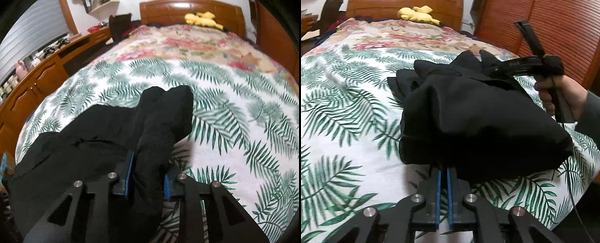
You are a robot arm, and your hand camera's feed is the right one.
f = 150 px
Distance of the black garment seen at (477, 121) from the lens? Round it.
Roughly 0.13 metres

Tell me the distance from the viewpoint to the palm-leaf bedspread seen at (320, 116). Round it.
Roughly 0.18 metres

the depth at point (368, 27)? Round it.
Roughly 1.06 metres

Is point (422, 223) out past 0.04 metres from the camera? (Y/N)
Y

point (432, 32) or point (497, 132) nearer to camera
Point (497, 132)

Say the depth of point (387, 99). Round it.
Roughly 0.28 metres

